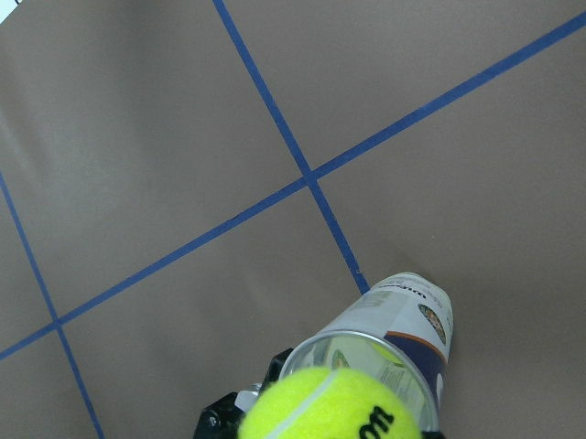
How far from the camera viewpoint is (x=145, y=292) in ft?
1.648

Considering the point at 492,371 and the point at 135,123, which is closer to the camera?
the point at 492,371

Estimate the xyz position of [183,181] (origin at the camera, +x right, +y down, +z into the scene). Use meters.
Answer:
(-0.123, -0.041, 0.474)

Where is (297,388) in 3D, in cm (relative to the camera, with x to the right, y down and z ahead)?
(0.1, 5.6, 13.8)

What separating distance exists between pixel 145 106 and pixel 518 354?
0.456 m

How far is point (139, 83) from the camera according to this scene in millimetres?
489

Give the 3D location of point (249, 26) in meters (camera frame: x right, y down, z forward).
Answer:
(-0.045, -0.198, 0.434)

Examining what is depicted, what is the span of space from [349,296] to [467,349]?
11.3 cm

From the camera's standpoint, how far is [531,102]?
34.5 centimetres

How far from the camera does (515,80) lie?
1.144 feet

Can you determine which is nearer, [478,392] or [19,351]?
[478,392]

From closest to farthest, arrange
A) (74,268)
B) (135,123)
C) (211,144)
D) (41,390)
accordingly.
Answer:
(211,144)
(135,123)
(74,268)
(41,390)

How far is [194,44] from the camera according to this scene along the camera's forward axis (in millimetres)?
459

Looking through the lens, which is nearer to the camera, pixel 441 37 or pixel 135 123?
pixel 441 37

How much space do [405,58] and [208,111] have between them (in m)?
0.209

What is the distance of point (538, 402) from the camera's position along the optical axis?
353 millimetres

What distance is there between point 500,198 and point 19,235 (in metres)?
0.595

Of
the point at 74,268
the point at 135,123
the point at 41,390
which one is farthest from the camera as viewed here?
the point at 41,390

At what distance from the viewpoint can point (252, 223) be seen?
1.460 ft

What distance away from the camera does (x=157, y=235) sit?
19.31 inches

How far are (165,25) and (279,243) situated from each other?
0.278 m

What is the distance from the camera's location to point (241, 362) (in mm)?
458

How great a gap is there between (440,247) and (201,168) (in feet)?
0.854
